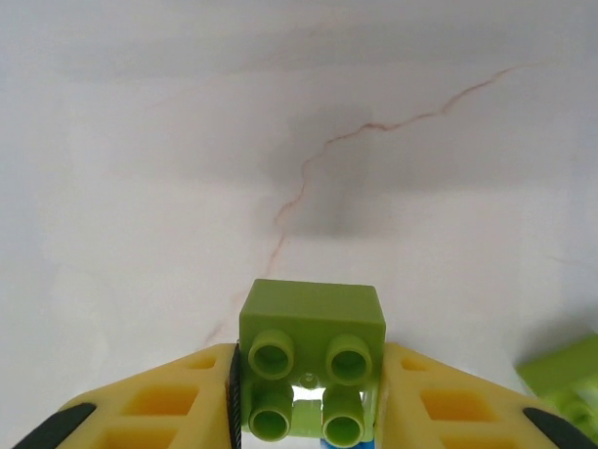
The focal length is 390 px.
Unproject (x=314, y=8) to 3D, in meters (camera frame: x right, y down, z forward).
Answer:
(0.005, -0.069, 0.123)

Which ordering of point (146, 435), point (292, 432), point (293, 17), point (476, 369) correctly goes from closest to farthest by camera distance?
1. point (146, 435)
2. point (292, 432)
3. point (293, 17)
4. point (476, 369)

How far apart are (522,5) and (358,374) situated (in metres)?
0.121

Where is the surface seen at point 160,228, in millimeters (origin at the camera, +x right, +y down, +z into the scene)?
(-51, 1, 142)

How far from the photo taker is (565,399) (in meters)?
0.124

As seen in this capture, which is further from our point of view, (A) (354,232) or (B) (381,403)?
(A) (354,232)

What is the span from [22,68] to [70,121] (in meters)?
0.023

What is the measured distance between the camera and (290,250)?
0.141 meters

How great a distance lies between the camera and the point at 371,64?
0.125 metres

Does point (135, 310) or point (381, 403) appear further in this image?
point (135, 310)

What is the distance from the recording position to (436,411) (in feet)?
0.233

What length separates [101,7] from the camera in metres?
0.127

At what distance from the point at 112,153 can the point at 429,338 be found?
135 millimetres

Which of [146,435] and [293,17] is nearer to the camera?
[146,435]

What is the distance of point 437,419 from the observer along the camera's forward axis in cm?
7.1

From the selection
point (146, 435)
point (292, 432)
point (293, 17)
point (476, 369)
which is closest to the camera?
point (146, 435)

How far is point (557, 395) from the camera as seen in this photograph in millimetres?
125

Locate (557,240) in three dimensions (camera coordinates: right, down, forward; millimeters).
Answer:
(91, 5, 132)

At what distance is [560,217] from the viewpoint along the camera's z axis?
0.429 feet

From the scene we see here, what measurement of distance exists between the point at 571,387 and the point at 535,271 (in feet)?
0.128

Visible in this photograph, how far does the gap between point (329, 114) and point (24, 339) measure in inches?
5.98

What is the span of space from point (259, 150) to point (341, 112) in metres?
0.031

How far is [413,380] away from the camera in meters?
0.072
